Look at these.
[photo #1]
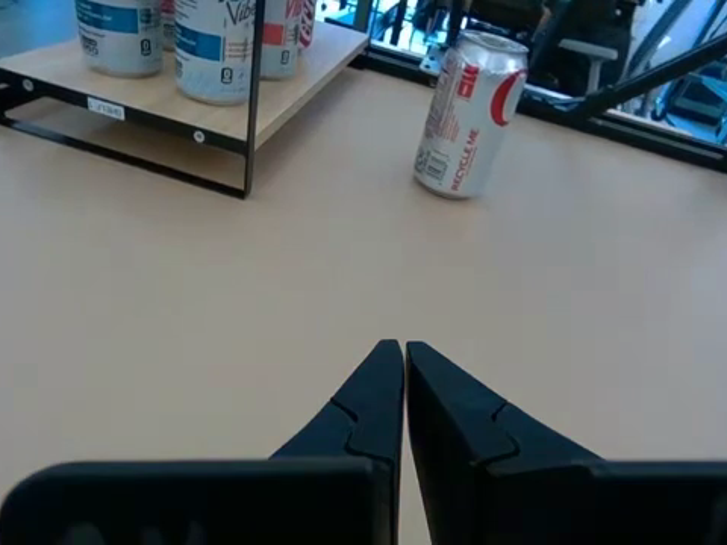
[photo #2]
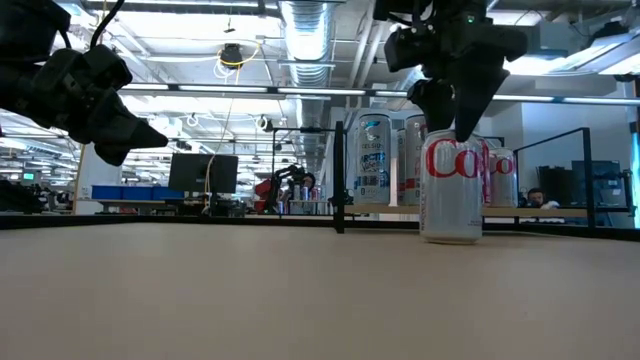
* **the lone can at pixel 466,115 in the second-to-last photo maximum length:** 14cm
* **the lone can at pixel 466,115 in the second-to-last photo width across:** 7cm
